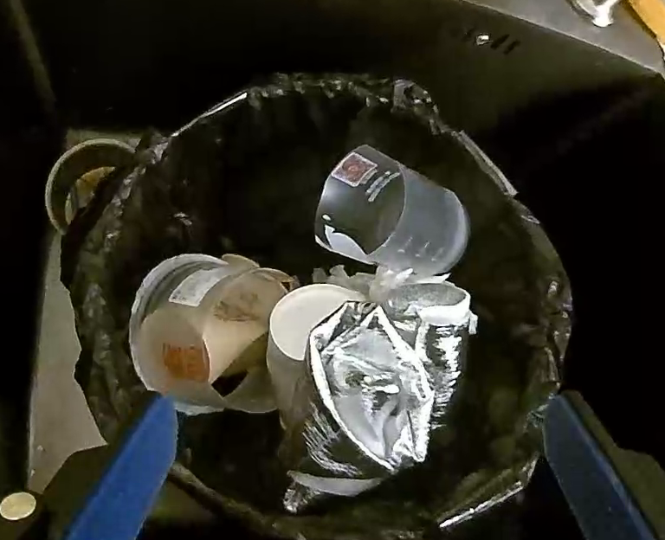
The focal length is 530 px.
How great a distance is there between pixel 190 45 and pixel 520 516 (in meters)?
0.404

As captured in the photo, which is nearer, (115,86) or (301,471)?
(301,471)

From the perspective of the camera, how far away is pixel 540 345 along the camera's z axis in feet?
0.898

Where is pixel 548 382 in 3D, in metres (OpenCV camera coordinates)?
(0.116, 0.062, 0.268)

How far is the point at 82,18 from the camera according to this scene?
24.9cm

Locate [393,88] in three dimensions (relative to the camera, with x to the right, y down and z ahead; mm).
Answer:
(33, -100, 283)

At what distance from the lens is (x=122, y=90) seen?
12.37 inches

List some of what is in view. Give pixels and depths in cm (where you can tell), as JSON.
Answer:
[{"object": "paper cup", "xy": [190, 330], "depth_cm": 26.6}, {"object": "crumpled silver foil pouch", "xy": [380, 399], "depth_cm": 23.9}, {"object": "clear plastic cup", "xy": [397, 217]}, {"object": "white lid", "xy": [302, 330]}, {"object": "black bag", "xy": [536, 278], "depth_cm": 28.4}]

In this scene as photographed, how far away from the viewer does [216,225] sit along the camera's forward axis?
333 millimetres

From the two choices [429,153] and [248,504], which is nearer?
[248,504]

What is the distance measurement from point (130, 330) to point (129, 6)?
170 mm

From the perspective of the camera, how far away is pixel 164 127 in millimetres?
357

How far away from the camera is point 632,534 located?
68 millimetres

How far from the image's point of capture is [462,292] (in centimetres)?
28.6

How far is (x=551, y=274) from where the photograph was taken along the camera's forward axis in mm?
281

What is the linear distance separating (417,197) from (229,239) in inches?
4.98

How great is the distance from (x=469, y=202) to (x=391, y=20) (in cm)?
11.4

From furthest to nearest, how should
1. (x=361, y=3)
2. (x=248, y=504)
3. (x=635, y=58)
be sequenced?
(x=635, y=58) → (x=361, y=3) → (x=248, y=504)
